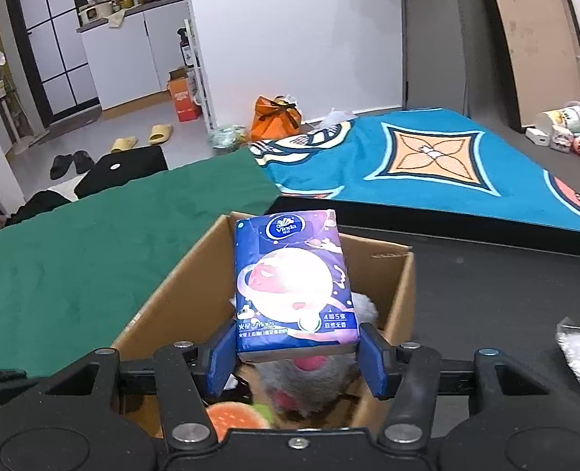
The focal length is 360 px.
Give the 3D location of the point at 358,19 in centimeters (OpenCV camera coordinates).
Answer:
(28.3, -91.3, 131.4)

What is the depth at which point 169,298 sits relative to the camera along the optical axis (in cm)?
23.3

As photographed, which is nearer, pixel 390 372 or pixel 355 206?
pixel 390 372

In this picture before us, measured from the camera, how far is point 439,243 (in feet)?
1.179

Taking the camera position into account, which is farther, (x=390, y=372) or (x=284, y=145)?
(x=284, y=145)

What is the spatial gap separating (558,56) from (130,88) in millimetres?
2468

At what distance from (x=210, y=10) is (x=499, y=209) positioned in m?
1.251

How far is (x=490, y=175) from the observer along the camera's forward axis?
445 millimetres

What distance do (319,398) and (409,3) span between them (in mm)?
1608

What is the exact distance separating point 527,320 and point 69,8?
3.219m

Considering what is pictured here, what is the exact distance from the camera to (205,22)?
46.31 inches

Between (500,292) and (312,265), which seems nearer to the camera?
(312,265)

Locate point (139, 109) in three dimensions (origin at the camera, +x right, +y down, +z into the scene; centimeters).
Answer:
(-107.3, -89.2, 230.5)

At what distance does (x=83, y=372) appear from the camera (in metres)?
0.077

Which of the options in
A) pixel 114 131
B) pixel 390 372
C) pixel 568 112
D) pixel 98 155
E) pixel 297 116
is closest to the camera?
pixel 390 372

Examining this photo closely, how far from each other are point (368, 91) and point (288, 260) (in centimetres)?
157.7

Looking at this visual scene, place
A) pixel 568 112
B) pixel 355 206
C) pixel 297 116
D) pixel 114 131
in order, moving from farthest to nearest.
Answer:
1. pixel 114 131
2. pixel 297 116
3. pixel 568 112
4. pixel 355 206

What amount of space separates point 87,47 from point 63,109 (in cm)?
82.7

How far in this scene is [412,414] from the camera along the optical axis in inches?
2.40

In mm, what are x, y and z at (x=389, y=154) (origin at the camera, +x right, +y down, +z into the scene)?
(149, -122, 522)

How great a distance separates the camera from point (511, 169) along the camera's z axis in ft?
1.470

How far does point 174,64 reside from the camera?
7.213 ft

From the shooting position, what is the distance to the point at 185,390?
0.071 meters
